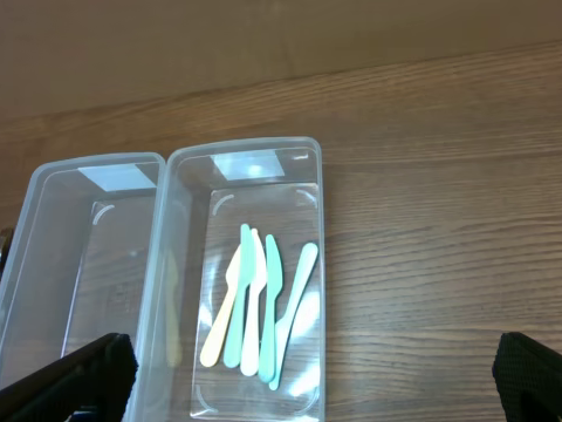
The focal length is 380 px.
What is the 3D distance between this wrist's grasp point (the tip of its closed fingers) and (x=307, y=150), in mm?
357

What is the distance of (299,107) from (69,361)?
20.77 inches

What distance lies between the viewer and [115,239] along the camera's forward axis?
0.562m

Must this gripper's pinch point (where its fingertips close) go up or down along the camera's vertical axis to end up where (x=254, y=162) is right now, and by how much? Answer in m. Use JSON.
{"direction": "up", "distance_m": 0.095}

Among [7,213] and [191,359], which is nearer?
[191,359]

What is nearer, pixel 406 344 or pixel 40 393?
pixel 40 393

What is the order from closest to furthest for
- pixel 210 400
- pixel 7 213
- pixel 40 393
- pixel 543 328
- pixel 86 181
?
pixel 40 393
pixel 543 328
pixel 210 400
pixel 86 181
pixel 7 213

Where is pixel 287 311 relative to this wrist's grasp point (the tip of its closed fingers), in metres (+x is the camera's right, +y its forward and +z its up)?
(0.002, 0.361, -0.085)

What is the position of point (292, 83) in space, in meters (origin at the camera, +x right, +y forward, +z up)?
(0.018, 0.586, 0.196)

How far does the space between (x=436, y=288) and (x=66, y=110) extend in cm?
65.5

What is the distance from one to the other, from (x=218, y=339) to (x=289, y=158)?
0.773 feet

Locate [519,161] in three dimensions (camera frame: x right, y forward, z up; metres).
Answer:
(0.301, 0.455, 0.063)

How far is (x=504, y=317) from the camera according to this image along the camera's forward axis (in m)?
0.399

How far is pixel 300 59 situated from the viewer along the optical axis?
552 millimetres

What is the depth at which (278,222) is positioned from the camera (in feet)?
1.665

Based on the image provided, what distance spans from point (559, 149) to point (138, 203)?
0.574 meters

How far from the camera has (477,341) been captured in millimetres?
398

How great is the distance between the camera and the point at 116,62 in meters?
0.566

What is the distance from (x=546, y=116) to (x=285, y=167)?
0.347 meters

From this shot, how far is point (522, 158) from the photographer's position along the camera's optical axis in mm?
455

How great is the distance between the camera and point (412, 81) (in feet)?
1.756

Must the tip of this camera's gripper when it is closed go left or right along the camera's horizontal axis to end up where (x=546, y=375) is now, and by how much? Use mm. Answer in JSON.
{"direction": "right", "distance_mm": 45}

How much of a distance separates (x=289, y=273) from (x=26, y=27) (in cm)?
46.2

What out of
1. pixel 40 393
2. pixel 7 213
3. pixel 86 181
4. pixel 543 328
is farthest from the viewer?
pixel 7 213

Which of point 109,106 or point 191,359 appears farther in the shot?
point 109,106

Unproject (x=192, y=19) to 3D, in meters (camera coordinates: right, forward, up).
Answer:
(-0.112, 0.490, 0.244)

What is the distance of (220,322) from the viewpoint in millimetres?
475
